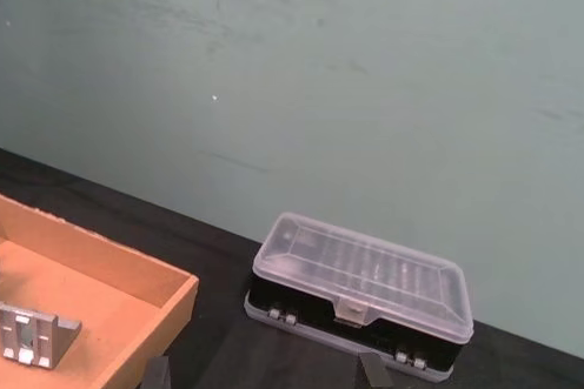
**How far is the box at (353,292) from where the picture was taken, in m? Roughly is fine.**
0.33 m or so.

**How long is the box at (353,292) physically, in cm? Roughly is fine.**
I'd say 15 cm.

